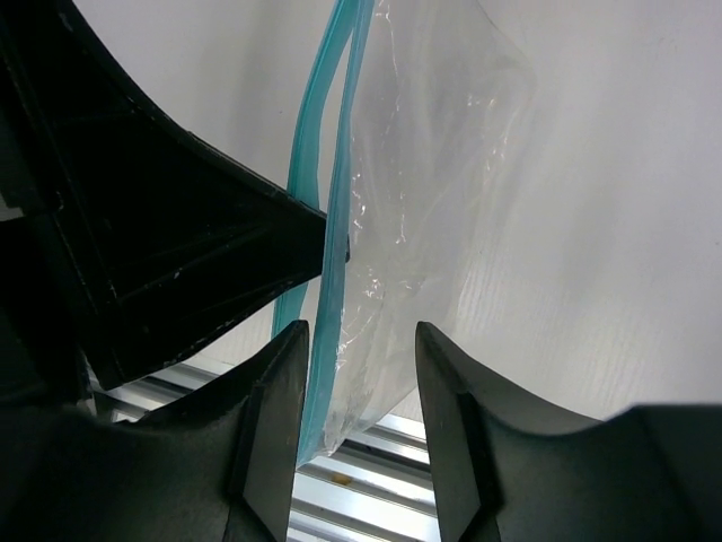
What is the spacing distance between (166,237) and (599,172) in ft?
0.909

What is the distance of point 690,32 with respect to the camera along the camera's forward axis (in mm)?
277

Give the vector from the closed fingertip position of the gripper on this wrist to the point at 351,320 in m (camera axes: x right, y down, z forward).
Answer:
(-0.008, 0.011, 0.158)

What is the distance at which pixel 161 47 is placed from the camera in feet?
1.059

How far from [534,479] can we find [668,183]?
30.3 centimetres

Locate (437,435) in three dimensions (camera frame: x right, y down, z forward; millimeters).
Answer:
(18, 39, 109)

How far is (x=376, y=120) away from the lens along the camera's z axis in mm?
305

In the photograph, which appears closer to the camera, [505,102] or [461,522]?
[461,522]

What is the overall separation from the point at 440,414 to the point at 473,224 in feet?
0.703

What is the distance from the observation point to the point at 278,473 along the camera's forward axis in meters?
0.101

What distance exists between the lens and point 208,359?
33.0cm

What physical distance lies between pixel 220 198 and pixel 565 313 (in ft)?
0.830

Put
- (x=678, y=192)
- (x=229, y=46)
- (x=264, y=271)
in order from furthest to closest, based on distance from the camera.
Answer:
(x=229, y=46), (x=678, y=192), (x=264, y=271)

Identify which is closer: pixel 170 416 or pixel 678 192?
pixel 170 416

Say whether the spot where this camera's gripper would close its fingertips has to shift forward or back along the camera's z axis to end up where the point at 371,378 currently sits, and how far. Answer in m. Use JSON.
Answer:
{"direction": "forward", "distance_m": 0.163}

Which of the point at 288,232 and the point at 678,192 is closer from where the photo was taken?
the point at 288,232

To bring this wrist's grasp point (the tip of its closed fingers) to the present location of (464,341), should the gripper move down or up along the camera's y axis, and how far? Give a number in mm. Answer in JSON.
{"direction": "down", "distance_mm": 26}

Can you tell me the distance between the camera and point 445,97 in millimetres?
299

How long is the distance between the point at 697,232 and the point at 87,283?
0.334m

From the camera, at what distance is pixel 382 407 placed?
31.5 cm

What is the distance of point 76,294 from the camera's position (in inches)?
3.86

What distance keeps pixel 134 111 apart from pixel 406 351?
24.7 centimetres

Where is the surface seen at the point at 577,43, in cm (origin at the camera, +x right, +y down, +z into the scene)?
(13.8, -15.2, 28.6)

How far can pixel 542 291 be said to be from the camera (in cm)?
29.7

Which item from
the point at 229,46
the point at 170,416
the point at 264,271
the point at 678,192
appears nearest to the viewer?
the point at 170,416

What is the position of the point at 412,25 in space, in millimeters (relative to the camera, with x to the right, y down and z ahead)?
(32, -171, 299)

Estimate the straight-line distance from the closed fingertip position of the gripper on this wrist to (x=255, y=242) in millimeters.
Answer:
47
